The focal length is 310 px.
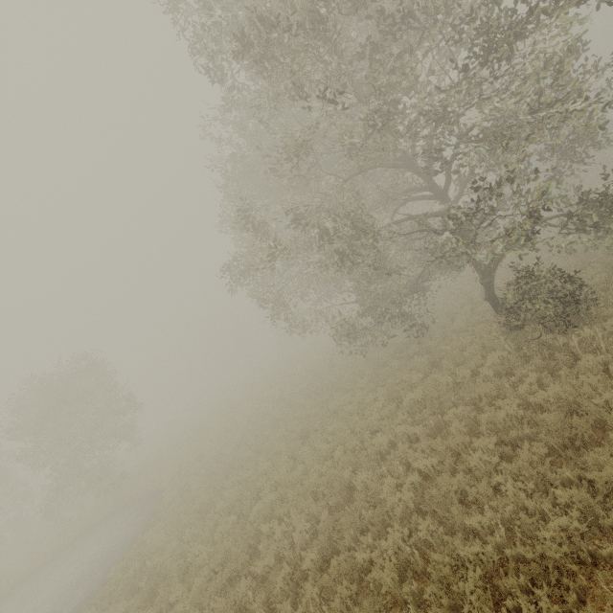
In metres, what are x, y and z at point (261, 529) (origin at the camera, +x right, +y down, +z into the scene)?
(-1.29, 6.33, 8.71)

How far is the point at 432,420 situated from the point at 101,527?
23.2 m

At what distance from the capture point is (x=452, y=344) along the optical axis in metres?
13.3

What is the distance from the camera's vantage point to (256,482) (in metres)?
11.9

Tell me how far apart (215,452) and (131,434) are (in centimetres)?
1240

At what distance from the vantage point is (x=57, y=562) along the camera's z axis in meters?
18.4

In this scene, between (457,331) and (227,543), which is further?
(457,331)

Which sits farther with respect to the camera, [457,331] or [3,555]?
[3,555]

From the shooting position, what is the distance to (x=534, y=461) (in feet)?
20.1

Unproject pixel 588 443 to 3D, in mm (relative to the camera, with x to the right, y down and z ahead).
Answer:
(5285, 2575, 5742)

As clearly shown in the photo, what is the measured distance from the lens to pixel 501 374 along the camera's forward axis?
9.38 m

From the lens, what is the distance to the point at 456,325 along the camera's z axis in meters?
14.9

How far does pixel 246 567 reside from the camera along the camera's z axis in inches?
318

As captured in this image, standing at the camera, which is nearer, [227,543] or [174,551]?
[227,543]

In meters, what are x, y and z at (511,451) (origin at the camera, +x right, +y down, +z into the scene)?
(4.41, 3.12, 6.58)

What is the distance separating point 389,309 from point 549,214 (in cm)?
2535

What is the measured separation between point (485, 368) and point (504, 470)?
4014 millimetres

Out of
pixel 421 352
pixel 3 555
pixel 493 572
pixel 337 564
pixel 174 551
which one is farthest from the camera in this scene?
pixel 3 555

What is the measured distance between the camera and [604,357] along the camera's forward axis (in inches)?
294

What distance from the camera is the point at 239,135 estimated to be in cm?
1705

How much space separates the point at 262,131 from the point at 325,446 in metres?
14.3

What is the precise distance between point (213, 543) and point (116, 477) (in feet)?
55.7

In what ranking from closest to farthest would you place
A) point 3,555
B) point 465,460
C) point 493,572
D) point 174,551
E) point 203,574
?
point 493,572 → point 465,460 → point 203,574 → point 174,551 → point 3,555
